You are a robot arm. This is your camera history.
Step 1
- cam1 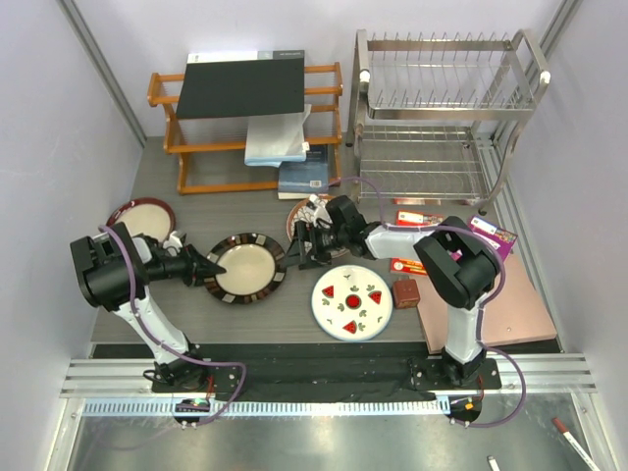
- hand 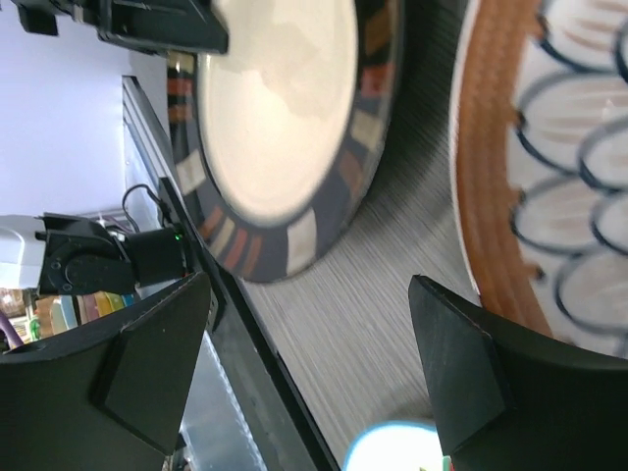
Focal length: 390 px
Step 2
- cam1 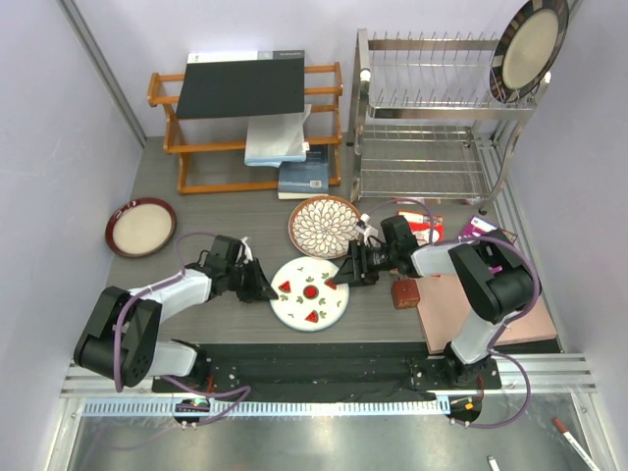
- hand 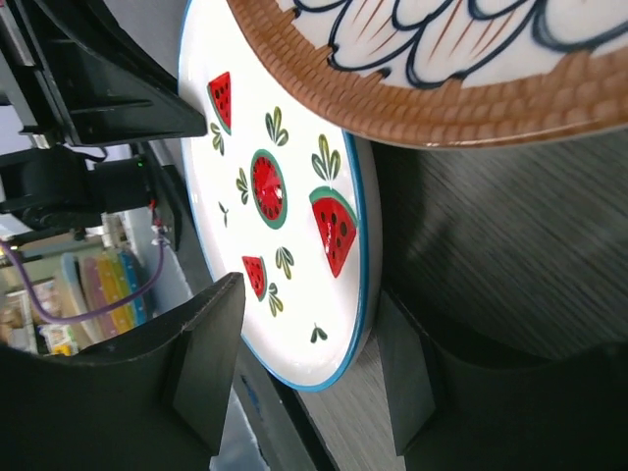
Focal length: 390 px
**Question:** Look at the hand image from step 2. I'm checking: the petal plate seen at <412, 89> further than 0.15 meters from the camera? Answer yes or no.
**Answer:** no

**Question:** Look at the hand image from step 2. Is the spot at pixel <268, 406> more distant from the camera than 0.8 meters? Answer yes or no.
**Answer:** no

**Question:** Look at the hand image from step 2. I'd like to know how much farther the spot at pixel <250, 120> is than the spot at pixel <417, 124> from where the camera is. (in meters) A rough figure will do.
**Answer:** 0.13

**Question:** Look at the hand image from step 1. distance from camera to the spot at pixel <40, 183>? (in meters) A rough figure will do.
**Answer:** 0.64

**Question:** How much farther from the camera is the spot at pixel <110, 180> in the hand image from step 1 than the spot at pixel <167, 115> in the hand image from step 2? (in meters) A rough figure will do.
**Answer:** 0.46

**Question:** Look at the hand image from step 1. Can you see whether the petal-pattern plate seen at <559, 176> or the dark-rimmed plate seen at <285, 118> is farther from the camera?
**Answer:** dark-rimmed plate

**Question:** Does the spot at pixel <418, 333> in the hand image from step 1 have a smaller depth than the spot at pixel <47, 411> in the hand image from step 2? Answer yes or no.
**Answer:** no

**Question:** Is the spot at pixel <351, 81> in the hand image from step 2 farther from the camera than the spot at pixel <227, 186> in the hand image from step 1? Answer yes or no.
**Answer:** no

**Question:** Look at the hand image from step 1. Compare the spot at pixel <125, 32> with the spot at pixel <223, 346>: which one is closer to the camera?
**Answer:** spot at pixel <125, 32>

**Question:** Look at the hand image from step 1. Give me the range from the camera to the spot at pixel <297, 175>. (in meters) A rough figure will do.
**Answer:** 0.21

